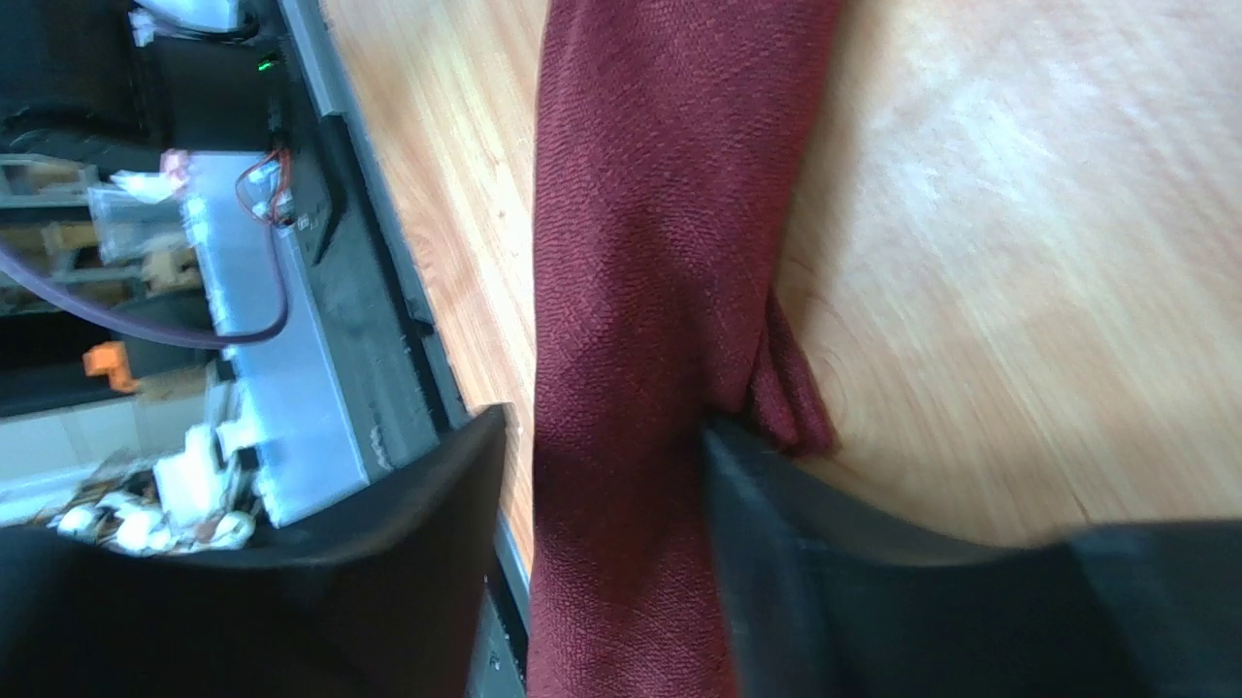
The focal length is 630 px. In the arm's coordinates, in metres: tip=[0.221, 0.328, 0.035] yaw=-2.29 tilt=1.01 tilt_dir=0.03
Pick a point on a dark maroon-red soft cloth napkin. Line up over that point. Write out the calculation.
Dark maroon-red soft cloth napkin: at (679, 79)
Spot straight below the gripper: (610, 418)
Error right in the picture ≈ 0.020 m
Error up in the picture ≈ 0.073 m
Picture right, in the arm's axes = (cos(yaw), sin(yaw)) = (cos(-2.29), sin(-2.29)) = (-0.659, -0.752)
Picture up, in the arm's axes = (-sin(yaw), cos(yaw)) = (0.752, -0.659)
Move = error right × picture right + error up × picture up = 0.020 × (-0.659, -0.752) + 0.073 × (0.752, -0.659) = (0.042, -0.063) m
Target = tip + move = (0.221, 0.328) + (0.042, -0.063) = (0.263, 0.265) m
Length of the move = √(0.042² + (-0.063)²) = 0.076 m
Lined up already (within 0.02 m)? 0.076 ≥ 0.02, so no
